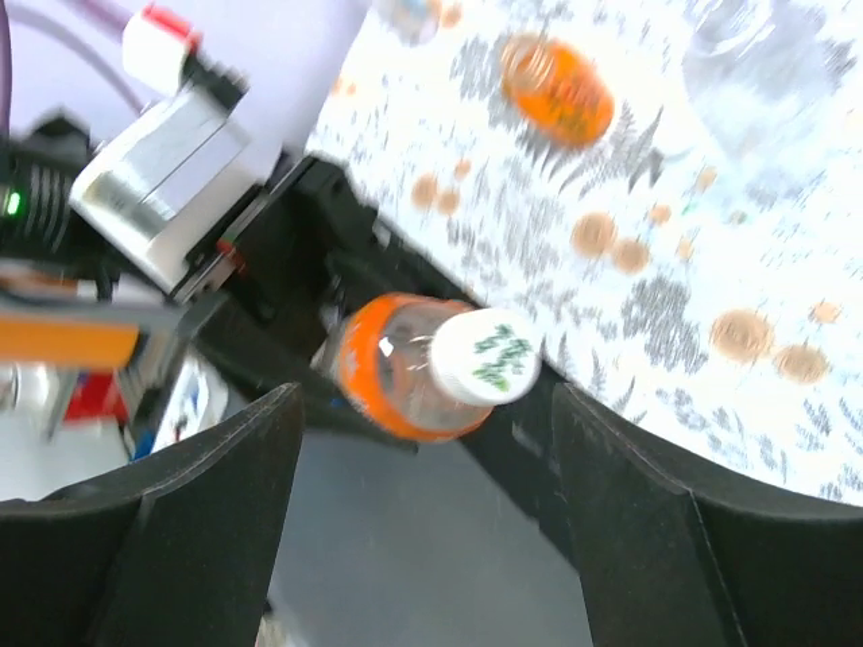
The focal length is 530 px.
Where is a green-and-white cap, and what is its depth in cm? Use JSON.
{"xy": [483, 351], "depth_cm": 15.3}
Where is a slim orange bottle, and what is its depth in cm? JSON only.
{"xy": [553, 84], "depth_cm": 40.4}
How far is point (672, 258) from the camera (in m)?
0.421
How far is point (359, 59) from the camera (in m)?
0.704
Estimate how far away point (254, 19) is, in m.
0.659
